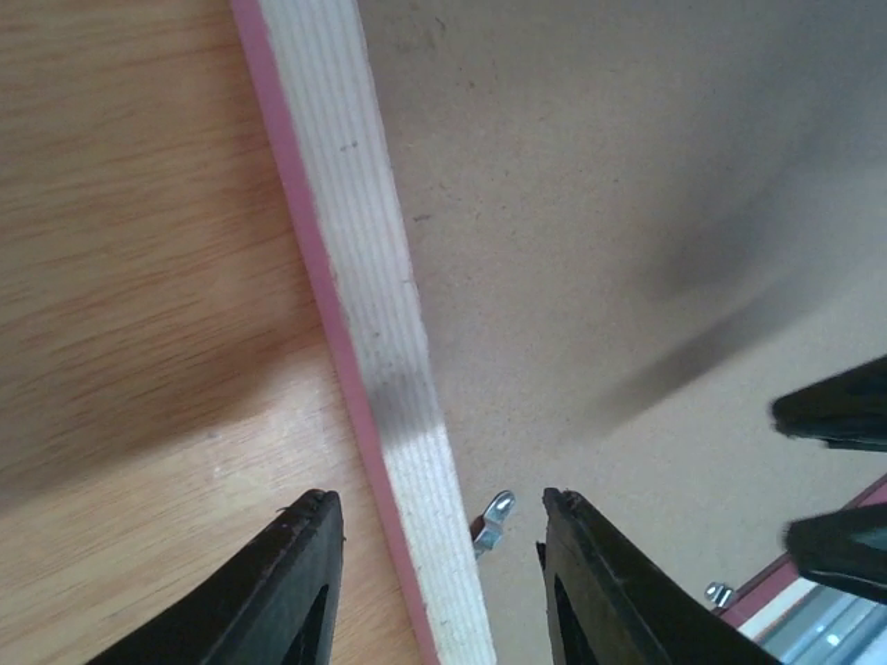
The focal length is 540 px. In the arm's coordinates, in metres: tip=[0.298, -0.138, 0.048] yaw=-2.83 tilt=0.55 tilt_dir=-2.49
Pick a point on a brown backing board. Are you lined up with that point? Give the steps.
Brown backing board: at (596, 236)
Where the gripper would land: (393, 467)
Error right in the picture ~ 0.066 m
Error up in the picture ~ 0.044 m
Picture right, in the arm's axes = (cos(yaw), sin(yaw)) = (cos(-2.83), sin(-2.83)) = (-0.952, -0.307)
Picture up, in the arm's axes = (-sin(yaw), cos(yaw)) = (0.307, -0.952)
Move = error right * picture right + error up * picture up = 0.066 * (-0.952, -0.307) + 0.044 * (0.307, -0.952) = (-0.049, -0.062) m
Target = tip + move = (0.298, -0.138) + (-0.049, -0.062) = (0.249, -0.200) m
Distance to move = sqrt((-0.049)**2 + (-0.062)**2) = 0.079 m
Lined up (within 0.02 m)? 0.079 >= 0.02, so no
